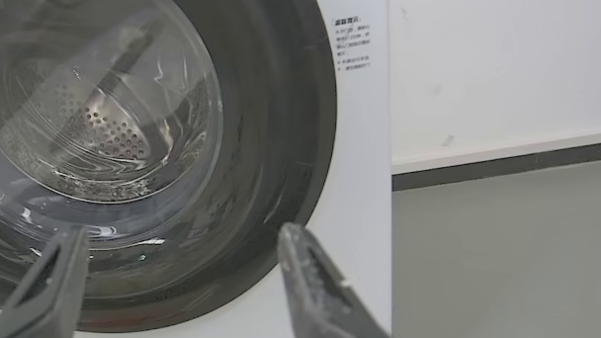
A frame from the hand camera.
How big is the depth gap between the spot at pixel (571, 302) and the spot at pixel (231, 23) (meters)?
Answer: 0.472
What's nearer the camera in this picture, the spot at pixel (509, 188) or the spot at pixel (447, 245)?
Answer: spot at pixel (447, 245)
Please determine whether the spot at pixel (321, 103) is closer to the camera than the spot at pixel (459, 99).
Answer: Yes
How distant is the spot at pixel (509, 188) from the spot at pixel (321, 103) (meters)?
Answer: 0.912
Straight-line distance, the spot at pixel (231, 23) to the spot at pixel (202, 61) (meters)?
Answer: 0.052
what is distance between the spot at pixel (571, 302) and the spot at pixel (447, 245)
[meters]
Answer: 0.232
